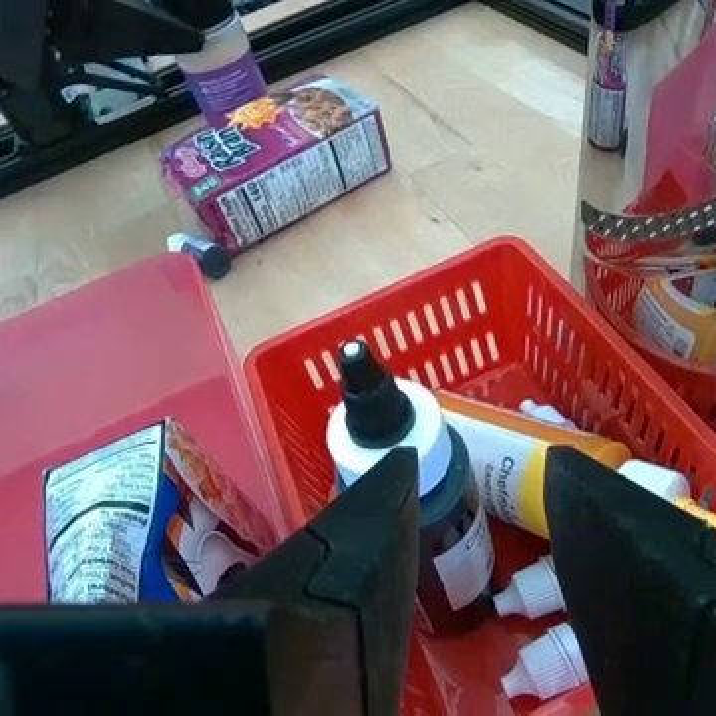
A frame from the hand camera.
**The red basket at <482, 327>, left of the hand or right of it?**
Right.

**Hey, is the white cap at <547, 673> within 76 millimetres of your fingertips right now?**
No.

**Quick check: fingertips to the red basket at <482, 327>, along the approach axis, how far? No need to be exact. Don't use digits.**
One hundred forty-five millimetres.

